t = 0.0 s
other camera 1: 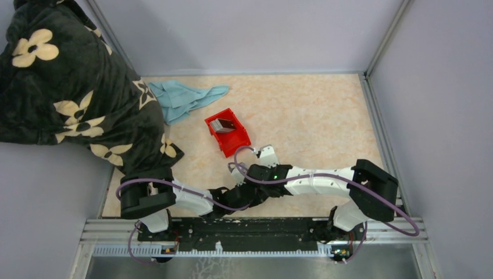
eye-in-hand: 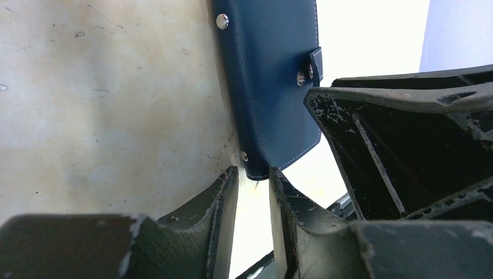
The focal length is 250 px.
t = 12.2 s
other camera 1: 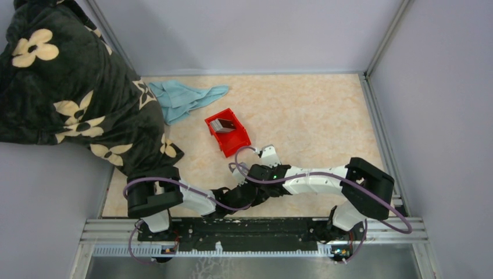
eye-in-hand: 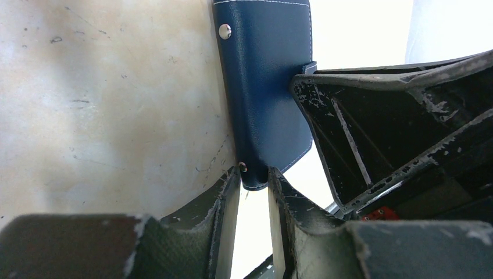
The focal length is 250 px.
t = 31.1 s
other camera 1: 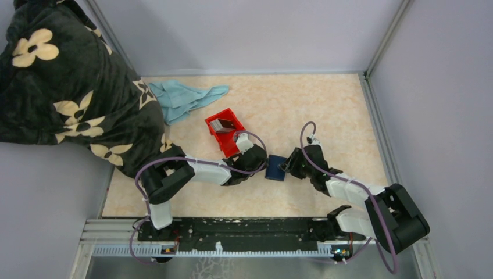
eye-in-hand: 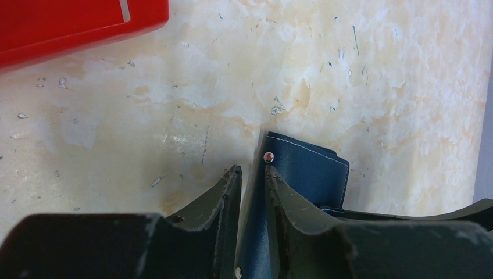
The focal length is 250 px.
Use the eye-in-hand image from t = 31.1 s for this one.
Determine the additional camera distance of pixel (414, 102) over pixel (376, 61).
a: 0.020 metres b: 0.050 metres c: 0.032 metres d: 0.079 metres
b

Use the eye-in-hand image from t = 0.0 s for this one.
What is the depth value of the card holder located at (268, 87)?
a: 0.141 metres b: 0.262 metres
a

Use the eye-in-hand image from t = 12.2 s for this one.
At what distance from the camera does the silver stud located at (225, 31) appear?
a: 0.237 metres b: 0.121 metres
b

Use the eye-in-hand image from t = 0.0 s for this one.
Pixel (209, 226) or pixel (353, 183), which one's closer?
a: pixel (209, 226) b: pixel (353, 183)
a

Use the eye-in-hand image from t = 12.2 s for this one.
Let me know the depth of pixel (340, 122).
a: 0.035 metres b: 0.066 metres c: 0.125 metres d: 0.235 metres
c

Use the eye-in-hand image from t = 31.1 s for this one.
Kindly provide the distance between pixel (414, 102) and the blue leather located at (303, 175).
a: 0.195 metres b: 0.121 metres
a

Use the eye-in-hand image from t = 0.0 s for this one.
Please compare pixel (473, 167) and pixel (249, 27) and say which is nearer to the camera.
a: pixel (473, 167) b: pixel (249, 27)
a

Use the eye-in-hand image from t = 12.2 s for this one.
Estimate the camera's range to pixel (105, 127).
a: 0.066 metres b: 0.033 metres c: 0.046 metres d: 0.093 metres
d

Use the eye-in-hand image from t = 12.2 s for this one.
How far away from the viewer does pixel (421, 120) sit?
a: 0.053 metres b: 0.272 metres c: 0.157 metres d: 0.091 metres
d

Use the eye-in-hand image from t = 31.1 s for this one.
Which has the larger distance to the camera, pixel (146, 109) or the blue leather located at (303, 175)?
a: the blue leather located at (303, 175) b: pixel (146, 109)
a

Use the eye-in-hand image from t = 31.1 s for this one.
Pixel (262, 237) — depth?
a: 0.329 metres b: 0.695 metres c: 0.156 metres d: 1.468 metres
c

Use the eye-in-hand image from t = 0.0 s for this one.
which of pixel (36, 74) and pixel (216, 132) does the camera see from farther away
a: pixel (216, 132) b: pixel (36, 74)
a

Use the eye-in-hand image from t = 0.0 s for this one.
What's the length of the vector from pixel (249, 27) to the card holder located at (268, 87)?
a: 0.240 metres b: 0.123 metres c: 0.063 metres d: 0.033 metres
d

